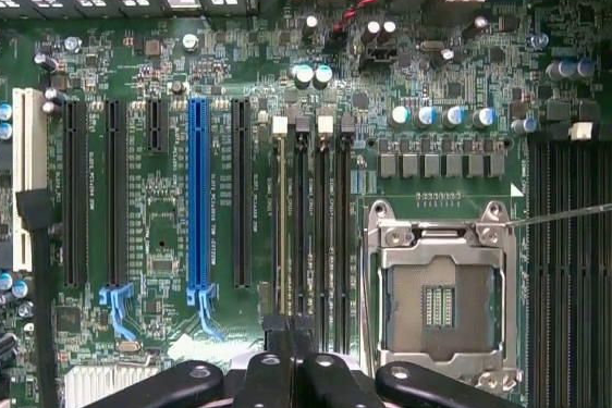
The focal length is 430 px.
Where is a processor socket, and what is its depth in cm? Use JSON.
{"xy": [445, 304], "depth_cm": 20.6}
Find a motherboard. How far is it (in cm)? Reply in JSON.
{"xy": [243, 171], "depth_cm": 20.7}
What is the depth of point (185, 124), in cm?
21.1
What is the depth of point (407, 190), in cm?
20.8
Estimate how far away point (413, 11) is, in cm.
20.7
